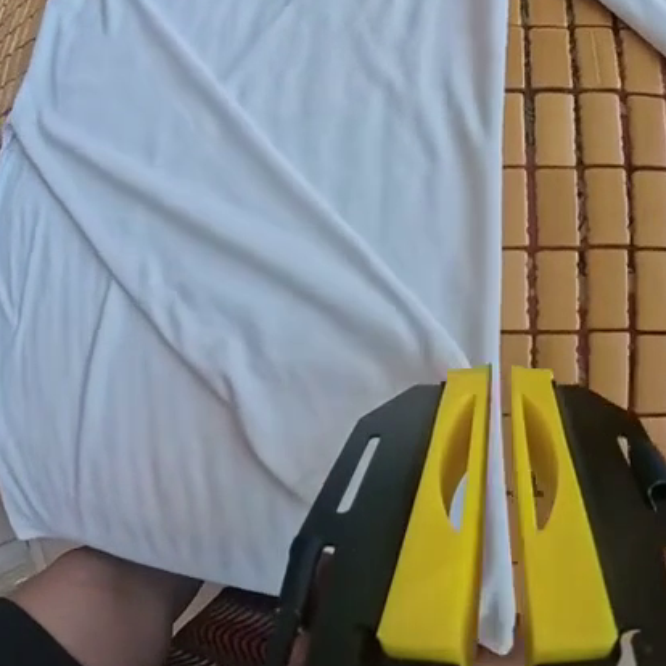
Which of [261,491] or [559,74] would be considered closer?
[559,74]

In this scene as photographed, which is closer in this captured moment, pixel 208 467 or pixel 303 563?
pixel 303 563

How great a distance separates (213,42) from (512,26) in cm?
18.3

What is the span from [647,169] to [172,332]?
26.4cm

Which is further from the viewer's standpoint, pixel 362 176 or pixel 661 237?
pixel 362 176

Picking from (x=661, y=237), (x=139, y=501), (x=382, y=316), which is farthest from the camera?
(x=139, y=501)

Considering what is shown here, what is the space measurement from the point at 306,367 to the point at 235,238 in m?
0.080

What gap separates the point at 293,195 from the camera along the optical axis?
0.762ft

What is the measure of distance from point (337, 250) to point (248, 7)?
0.581ft

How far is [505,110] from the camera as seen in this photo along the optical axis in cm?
18.6

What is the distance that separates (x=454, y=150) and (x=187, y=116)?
0.556 ft

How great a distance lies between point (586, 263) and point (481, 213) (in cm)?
5.2

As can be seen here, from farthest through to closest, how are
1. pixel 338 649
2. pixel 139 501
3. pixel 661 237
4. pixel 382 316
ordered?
pixel 139 501
pixel 382 316
pixel 661 237
pixel 338 649

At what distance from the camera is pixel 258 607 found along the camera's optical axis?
48.6 centimetres

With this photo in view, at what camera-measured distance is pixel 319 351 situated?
22.7 cm

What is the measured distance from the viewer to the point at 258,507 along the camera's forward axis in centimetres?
24.9

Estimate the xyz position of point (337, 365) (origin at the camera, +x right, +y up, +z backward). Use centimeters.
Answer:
(0.2, -1.6, -22.3)

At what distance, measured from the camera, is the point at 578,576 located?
0.055 m

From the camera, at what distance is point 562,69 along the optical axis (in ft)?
0.571

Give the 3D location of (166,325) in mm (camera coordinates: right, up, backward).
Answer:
(-100, 5, -271)

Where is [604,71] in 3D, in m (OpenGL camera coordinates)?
(0.115, 0.128, -0.165)

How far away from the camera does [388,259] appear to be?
21.1 centimetres

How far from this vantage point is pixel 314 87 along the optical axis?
0.229 meters
